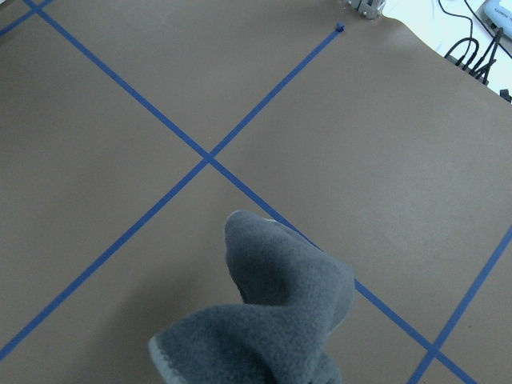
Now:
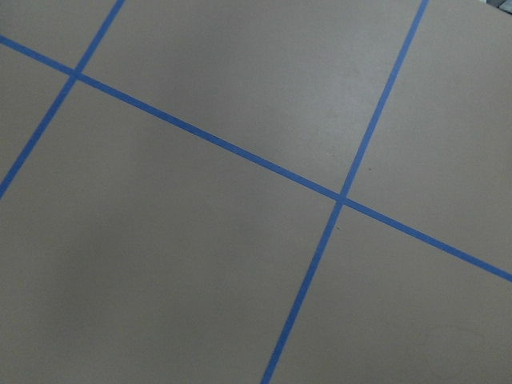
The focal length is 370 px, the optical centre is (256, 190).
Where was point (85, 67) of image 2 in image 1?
[218, 153]
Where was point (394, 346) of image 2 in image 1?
out of view
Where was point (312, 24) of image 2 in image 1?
[435, 163]
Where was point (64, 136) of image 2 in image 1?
[183, 210]
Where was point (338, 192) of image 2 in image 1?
[432, 342]
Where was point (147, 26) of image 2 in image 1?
[281, 131]
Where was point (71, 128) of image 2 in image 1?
[191, 205]
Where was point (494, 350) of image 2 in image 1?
out of view
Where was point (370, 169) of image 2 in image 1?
[470, 326]
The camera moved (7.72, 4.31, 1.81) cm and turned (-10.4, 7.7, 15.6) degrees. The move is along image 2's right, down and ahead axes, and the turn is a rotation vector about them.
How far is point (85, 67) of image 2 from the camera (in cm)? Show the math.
In image 1: (218, 153)
Lens distortion: small
With the camera's turn undone = (218, 153) rotated by (10.4, -7.7, -15.6) degrees = (146, 102)
Parallax in x = 146 - 85 = 61 px
Pixels from centre = 146 - 256 = -110 px
Depth = (focal length * move right - pixels from centre * move ahead) / parallax = (370 * 7.72 - (-110) * 1.81) / 61 = (2856.4 - (-199.1)) / 61 = 3055.5 / 61 = 50.1 cm
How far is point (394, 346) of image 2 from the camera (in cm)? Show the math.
In image 1: out of view, so can't triangulate
Depth ~ 47.2 cm
